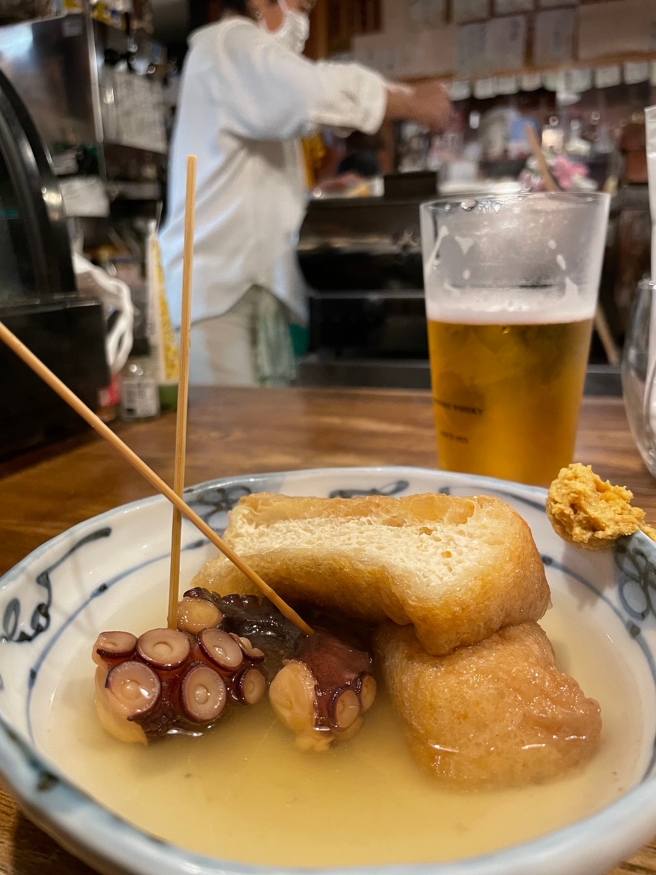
- To pick up the wooden skewer located at [181, 389], how wide is it across (inches)?
= 0.1
- How long is the deep-fried tofu pouch located at [392, 561], as best you can tell (inches)?
= 3.4
- Out of the deep-fried tofu pouch located at [392, 561] and the glass of beer located at [510, 325], which is closer in?
= deep-fried tofu pouch
